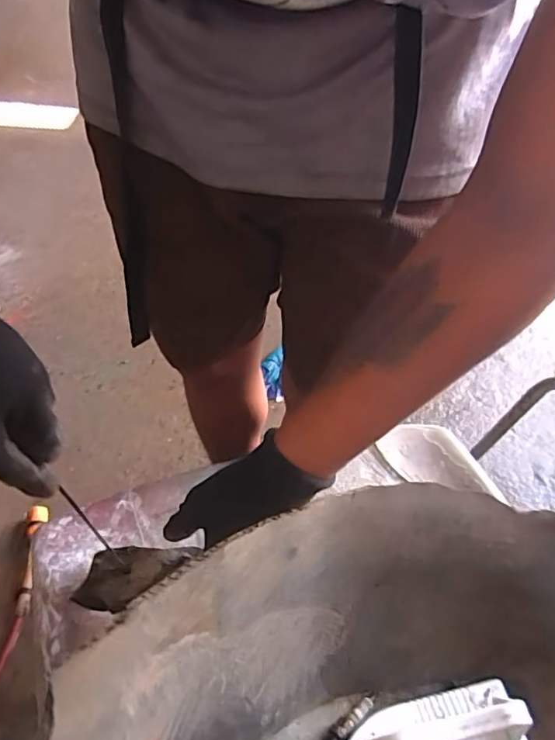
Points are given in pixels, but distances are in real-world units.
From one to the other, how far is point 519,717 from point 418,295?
1.045 feet

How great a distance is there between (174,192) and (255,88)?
113 mm

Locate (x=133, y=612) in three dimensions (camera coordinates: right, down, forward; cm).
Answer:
(-7.9, 13.4, 28.5)

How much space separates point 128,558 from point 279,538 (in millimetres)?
145

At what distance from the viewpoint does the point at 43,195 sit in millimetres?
1716

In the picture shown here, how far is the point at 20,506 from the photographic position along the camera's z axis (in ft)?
3.144

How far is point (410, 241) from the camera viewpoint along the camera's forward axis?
1.398 ft

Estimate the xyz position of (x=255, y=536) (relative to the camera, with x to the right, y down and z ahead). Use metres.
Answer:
(-0.015, 0.117, 0.370)

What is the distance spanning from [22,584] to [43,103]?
1953 millimetres

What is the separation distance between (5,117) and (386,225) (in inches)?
85.70

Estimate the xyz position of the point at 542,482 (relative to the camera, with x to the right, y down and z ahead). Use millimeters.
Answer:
(546, 237, 1121)

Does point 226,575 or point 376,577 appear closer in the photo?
point 226,575

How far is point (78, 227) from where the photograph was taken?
5.212 ft

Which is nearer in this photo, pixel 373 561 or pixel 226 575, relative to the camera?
pixel 226 575

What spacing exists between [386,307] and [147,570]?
0.933ft

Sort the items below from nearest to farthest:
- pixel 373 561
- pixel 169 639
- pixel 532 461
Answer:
pixel 169 639, pixel 373 561, pixel 532 461

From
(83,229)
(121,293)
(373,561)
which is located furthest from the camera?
(83,229)

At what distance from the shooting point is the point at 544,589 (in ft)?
1.421

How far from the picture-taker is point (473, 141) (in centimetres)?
42.7

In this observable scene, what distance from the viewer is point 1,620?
83.5 cm

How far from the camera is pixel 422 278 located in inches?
12.54

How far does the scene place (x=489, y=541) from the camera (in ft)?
1.434
